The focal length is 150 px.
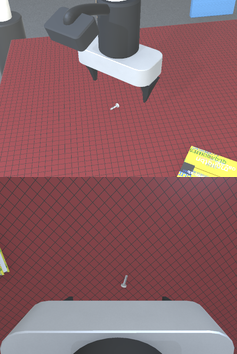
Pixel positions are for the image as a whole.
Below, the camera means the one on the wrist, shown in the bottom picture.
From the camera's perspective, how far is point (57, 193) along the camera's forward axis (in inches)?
6.32

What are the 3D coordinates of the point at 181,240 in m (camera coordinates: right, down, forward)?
(0.077, -0.030, 0.183)

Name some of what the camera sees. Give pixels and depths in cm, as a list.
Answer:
- bolt (124,282): 19.4 cm

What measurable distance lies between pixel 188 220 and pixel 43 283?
0.197 m

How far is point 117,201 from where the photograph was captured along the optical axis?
16.5cm

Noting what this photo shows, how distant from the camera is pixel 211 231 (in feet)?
0.590

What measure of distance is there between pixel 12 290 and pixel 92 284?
0.347 ft

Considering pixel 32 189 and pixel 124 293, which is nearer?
pixel 32 189

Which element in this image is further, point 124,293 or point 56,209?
point 124,293

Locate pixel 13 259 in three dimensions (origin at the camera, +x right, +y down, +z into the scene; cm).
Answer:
(-12.8, -0.7, 18.4)

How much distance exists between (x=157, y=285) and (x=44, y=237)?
6.08 inches

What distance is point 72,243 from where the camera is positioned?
0.179 meters

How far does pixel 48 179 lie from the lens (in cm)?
15.6

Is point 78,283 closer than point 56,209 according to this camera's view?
No

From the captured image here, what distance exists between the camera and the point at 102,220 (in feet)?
0.564

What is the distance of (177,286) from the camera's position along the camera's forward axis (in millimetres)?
204

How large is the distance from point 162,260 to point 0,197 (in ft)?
0.642

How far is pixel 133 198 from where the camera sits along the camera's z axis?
16.5 cm
